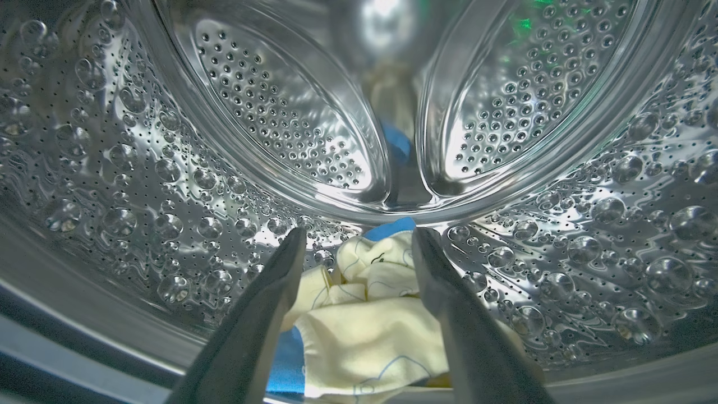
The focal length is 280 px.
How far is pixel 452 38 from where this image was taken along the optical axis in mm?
265
